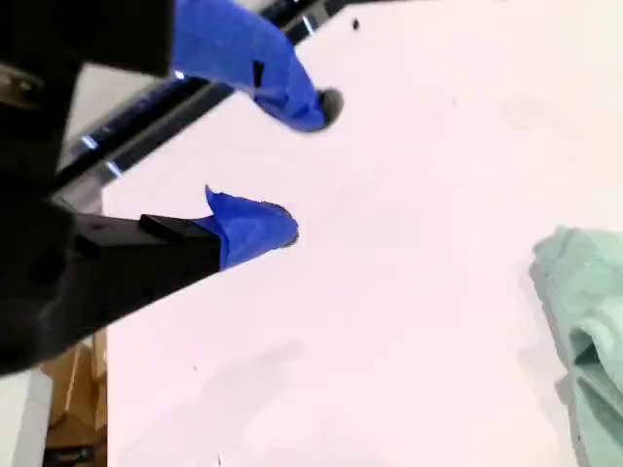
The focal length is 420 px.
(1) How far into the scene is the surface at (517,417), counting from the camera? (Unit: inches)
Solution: 8.0 inches or so.
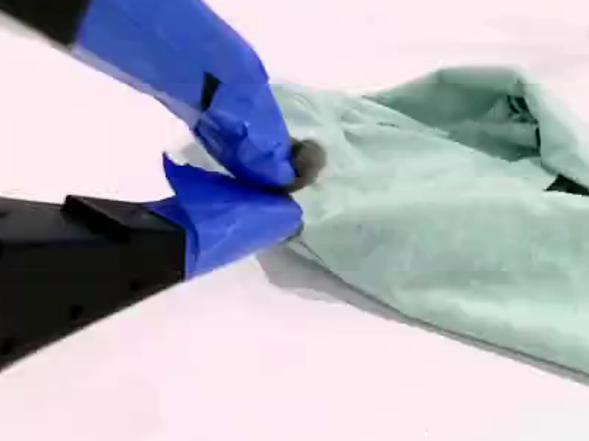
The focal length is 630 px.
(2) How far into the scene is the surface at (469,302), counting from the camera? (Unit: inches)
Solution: 7.1 inches or so.
